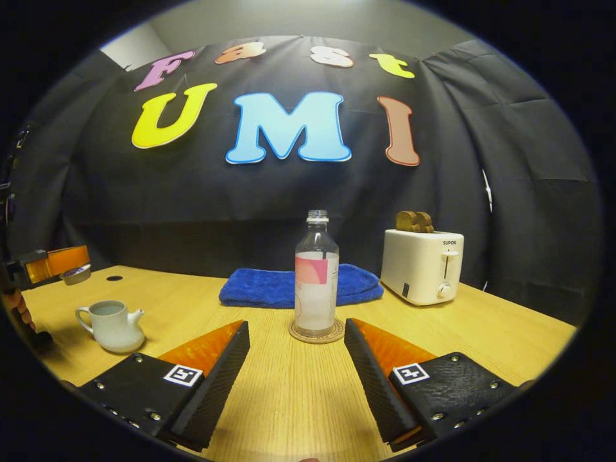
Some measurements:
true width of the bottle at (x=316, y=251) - 5.5 cm
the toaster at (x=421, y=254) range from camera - 33.1 cm
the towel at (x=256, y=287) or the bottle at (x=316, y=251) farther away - The towel
